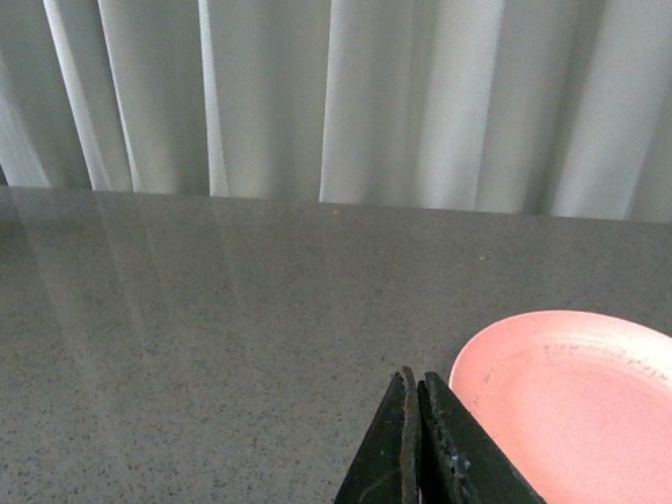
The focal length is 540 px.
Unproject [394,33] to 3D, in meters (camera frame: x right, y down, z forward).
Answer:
(0.066, -0.244, 0.612)

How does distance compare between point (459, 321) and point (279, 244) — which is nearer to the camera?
point (459, 321)

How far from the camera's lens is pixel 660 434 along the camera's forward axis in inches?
14.47

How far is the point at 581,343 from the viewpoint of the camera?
45.0 cm

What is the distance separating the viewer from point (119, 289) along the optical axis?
1.861ft

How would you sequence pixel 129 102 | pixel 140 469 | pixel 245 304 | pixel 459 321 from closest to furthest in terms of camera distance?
1. pixel 140 469
2. pixel 459 321
3. pixel 245 304
4. pixel 129 102

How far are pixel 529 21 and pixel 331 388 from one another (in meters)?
0.434

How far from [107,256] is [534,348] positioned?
471 mm

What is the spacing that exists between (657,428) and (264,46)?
549 millimetres

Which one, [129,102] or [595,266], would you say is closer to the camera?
[595,266]

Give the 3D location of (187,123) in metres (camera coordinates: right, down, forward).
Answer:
(-0.194, -0.168, 0.728)

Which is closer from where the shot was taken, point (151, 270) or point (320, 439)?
point (320, 439)

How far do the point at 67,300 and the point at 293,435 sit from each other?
0.303 metres

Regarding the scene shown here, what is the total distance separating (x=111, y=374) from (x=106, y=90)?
407 millimetres

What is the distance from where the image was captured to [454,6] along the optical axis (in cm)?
58.1

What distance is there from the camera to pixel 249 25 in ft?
2.037

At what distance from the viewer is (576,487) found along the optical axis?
1.093 ft

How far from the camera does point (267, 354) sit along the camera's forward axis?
0.466 m

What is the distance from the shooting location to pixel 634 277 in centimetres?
55.8

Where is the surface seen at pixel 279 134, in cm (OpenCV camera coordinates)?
(-7.0, -14.7, 69.5)

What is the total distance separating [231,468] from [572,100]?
1.764 ft

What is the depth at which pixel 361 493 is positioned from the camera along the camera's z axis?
0.066 metres

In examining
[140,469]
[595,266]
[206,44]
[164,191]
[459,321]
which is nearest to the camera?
[140,469]
